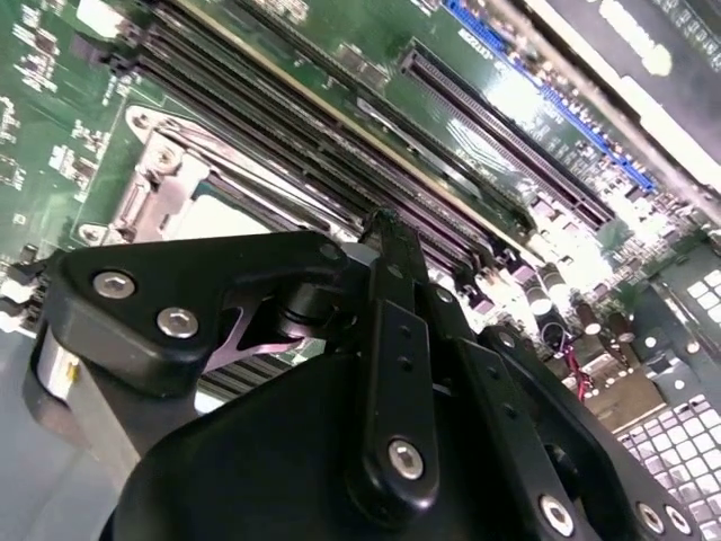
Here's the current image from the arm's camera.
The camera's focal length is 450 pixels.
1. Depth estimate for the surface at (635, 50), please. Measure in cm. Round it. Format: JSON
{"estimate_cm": 7}
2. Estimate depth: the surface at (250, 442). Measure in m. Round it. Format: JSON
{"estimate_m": 0.06}
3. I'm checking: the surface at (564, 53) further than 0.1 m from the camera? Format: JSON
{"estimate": false}
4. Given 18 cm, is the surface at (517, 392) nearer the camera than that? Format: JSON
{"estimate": true}
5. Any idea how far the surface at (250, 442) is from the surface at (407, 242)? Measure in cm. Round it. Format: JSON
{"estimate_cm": 10}
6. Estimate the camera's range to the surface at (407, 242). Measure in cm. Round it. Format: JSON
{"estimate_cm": 15}
